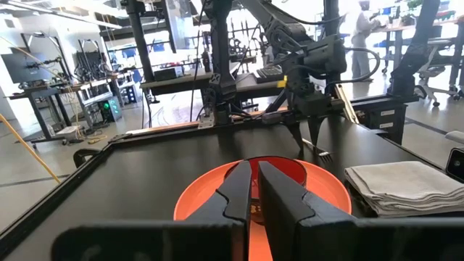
gripper to the silver fork: go left or go right? Answer: Right
Question for the scene: gripper goes 0.6 m ahead in its facing direction — is the silver fork still beyond it? Write 1 for yes and 0 for no. Answer: 0
